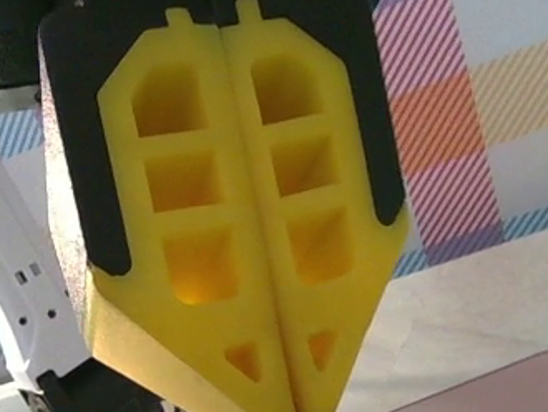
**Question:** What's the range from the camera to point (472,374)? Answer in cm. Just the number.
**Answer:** 51.7

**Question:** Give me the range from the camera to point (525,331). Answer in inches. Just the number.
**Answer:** 21.6

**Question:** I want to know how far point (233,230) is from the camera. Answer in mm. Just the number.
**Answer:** 94

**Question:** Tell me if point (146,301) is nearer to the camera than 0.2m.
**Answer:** yes

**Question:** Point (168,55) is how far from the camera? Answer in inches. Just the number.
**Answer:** 3.7

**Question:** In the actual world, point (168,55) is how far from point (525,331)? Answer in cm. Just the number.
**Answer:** 51.8

